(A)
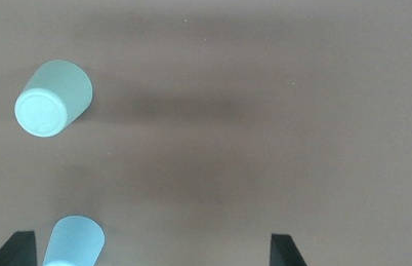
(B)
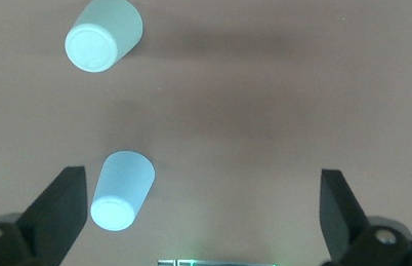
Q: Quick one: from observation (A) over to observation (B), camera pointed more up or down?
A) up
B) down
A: B
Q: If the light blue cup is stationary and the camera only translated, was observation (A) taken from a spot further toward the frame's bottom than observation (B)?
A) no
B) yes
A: A
